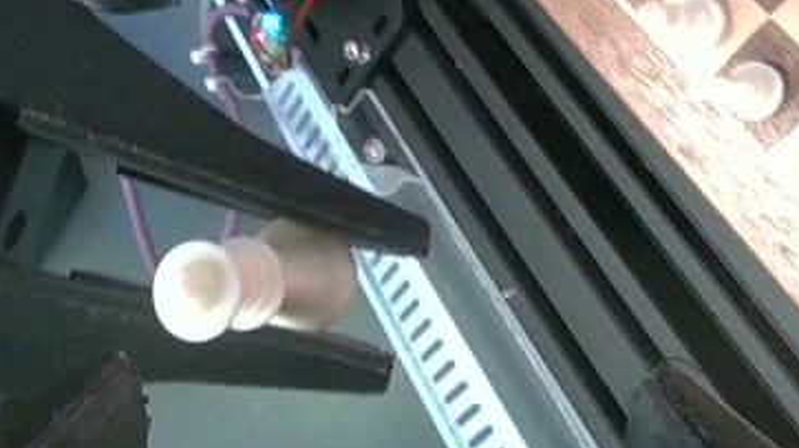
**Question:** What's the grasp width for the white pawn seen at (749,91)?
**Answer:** 2.3 cm.

